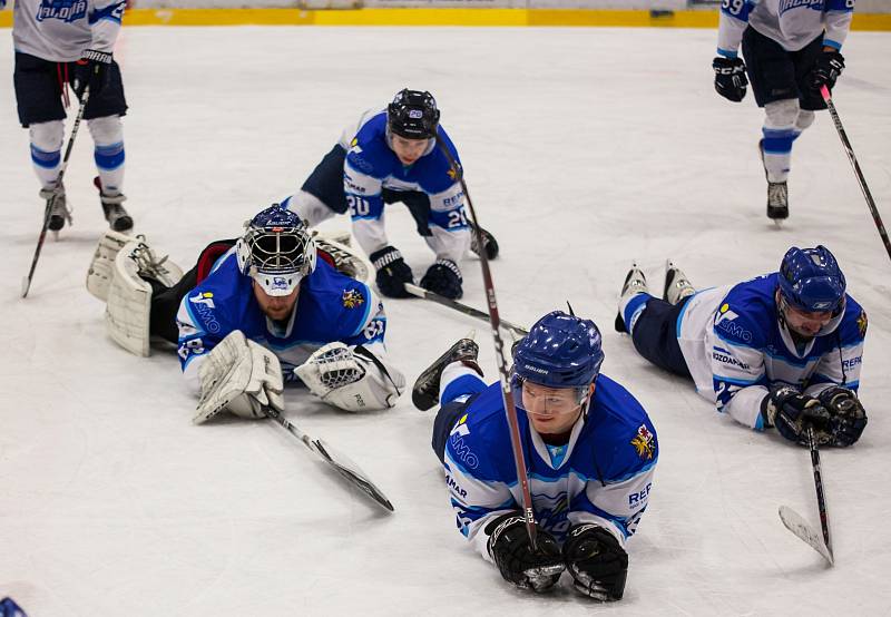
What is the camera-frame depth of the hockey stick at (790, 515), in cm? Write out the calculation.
Opposite edges: (810, 429), (829, 566)
True span parallel to the image plane ≈ 34.1 cm
Span in the image = sqrt((829 - 810)^2 + (566 - 429)^2) = 138 px
Focal length ≈ 2460 px
Depth = focal length * true span / span in the image = 2460 * 34.1 / 138 = 607.9 cm
